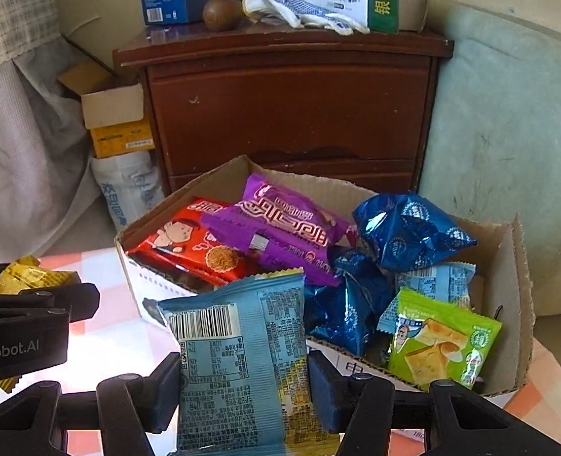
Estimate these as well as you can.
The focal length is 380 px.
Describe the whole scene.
A black gripper is in front of an open cardboard box that holds colorful snack packets, including red, purple, shiny blue and green ones. The box rests on a pale surface with pinkish-orange checks. Behind it are a dark reddish-brown wooden cabinet with items on top, a curtain and a smaller cardboard box.

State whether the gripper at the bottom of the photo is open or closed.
The gripper is closed around a packet, with a jaw on each side of it.

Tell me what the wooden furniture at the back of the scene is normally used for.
It is normally used for storing household things and setting items on top.

how about the light blue snack packet at <240, 365>, is it farther than 60 mm from the camera
(yes/no)
yes

